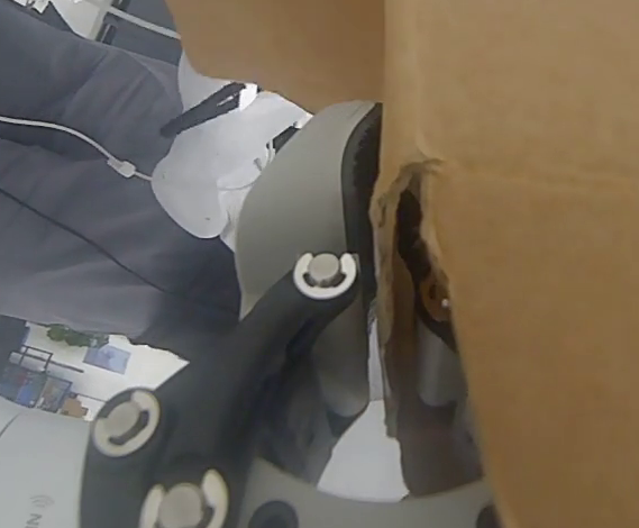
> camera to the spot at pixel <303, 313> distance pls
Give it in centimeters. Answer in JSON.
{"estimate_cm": 8.3}
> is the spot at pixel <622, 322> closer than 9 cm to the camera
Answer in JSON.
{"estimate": true}
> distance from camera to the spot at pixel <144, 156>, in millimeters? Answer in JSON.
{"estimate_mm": 825}
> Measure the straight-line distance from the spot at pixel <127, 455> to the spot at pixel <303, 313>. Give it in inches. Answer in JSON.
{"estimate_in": 1.1}
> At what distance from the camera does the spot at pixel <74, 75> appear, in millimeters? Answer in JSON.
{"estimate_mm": 795}
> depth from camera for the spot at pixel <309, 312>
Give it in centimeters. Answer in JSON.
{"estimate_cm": 8.3}
